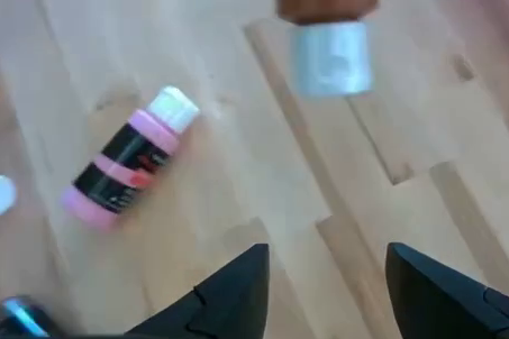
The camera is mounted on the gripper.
**Planning a pinch grasp on the bottle at (105,190): how wide is it? Reply in plain English.**
I'd put it at 3.2 cm.

**i need the depth for the bottle at (105,190)
Reply in plain English.**
Estimated at 21.9 cm.

**how long is the thing, the bottle at (105,190)
Reply in plain English.**
9.8 cm or so.

**Does the white cap at (332,60) have a width larger than 1 cm? True or false?**
true

